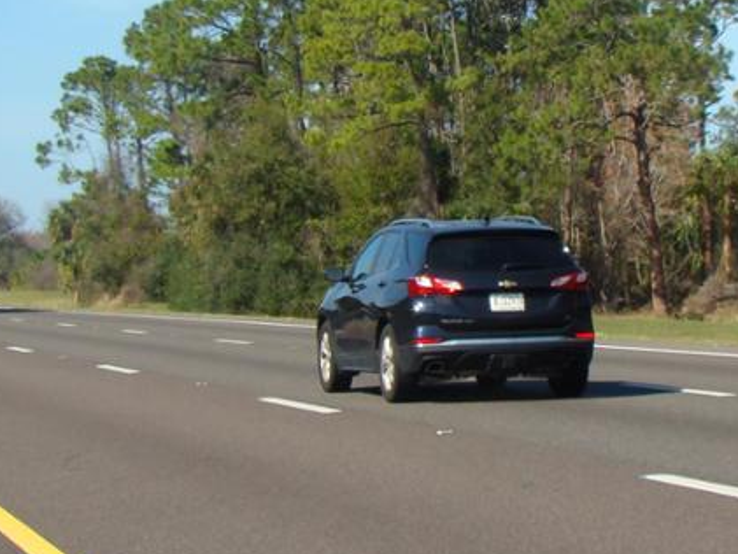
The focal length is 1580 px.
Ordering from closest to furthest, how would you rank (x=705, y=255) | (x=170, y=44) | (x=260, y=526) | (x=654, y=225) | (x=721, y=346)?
(x=260, y=526) < (x=721, y=346) < (x=654, y=225) < (x=705, y=255) < (x=170, y=44)

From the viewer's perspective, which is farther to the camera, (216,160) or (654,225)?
(216,160)

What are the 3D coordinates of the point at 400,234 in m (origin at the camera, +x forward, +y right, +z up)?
(16.65, 0.33, 0.45)

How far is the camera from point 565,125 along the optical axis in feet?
149

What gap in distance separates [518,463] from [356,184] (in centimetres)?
4206

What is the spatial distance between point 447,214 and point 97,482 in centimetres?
3869

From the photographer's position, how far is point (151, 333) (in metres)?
37.4

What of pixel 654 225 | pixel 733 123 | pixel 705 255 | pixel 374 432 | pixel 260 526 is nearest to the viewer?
pixel 260 526

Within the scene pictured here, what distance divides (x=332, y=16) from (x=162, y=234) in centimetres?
1715

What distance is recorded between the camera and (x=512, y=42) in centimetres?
5580

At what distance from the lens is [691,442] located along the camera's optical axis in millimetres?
12326

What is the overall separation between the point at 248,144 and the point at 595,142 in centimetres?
1486

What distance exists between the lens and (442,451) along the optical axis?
12.5 metres

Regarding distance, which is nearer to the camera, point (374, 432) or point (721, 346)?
point (374, 432)

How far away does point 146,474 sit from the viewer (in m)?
12.1

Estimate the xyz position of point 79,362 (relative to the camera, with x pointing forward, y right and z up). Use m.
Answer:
(26.76, -4.73, -1.39)

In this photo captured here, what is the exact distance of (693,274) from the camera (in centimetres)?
5125

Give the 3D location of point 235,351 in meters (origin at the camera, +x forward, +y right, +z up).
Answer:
(28.06, -2.30, -1.29)

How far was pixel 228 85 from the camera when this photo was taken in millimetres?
72937

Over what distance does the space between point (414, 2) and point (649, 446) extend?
43.9 metres

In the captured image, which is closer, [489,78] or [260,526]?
[260,526]

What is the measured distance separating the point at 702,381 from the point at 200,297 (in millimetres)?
40147

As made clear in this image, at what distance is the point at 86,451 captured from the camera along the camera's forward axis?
13.8 m
